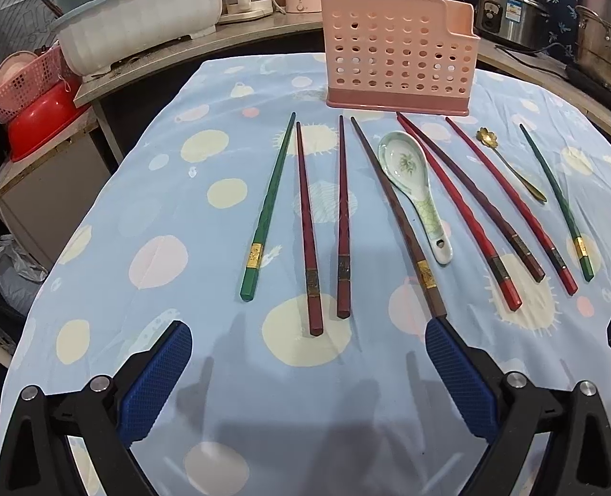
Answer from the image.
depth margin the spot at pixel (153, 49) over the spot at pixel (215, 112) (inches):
6.8
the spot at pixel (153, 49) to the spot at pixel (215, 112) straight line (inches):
16.5
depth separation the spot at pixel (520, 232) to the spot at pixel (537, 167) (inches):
1.9
